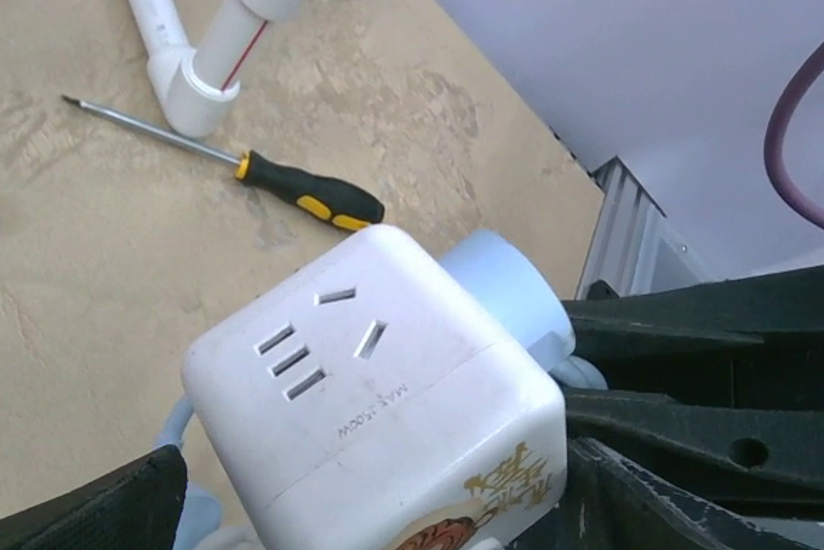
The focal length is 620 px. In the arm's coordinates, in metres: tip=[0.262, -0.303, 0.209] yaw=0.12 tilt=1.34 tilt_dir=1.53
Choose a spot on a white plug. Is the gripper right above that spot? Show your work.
White plug: pixel (379, 403)
Where the gripper would land: (162, 544)
Gap right in the picture ≈ -0.025 m, ignoring height (the point only appears right of the landing spot because of the viewpoint)
Gap up in the picture ≈ -0.006 m, ignoring height (the point only appears above the landing spot because of the viewpoint)
Picture right, in the arm's axes = (cos(yaw), sin(yaw)) = (cos(0.12), sin(0.12)) = (0.993, 0.120)
Picture up, in the arm's axes = (-sin(yaw), cos(yaw)) = (-0.120, 0.993)
Move = gap right · picture right + gap up · picture up = -0.025 · (0.993, 0.120) + (-0.006) · (-0.120, 0.993) = (-0.024, -0.009) m
Goal = tip + move = (0.262, -0.303) + (-0.024, -0.009) = (0.238, -0.312) m
Length of the move = √((-0.024)² + (-0.009)²) = 0.026 m
Lined up (within 0.02 m)? 0.026 ≥ 0.02, so no
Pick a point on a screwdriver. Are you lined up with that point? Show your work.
Screwdriver: pixel (333, 200)
Where the gripper would land: (162, 544)
Gap right in the picture ≈ 0.062 m
Gap up in the picture ≈ 0.216 m
Picture right, in the arm's axes = (cos(yaw), sin(yaw)) = (cos(0.12), sin(0.12)) = (0.993, 0.120)
Picture up, in the arm's axes = (-sin(yaw), cos(yaw)) = (-0.120, 0.993)
Move = gap right · picture right + gap up · picture up = 0.062 · (0.993, 0.120) + 0.216 · (-0.120, 0.993) = (0.036, 0.222) m
Goal = tip + move = (0.262, -0.303) + (0.036, 0.222) = (0.298, -0.081) m
Length of the move = √(0.036² + 0.222²) = 0.225 m
Lined up (within 0.02 m)? 0.225 ≥ 0.02, so no
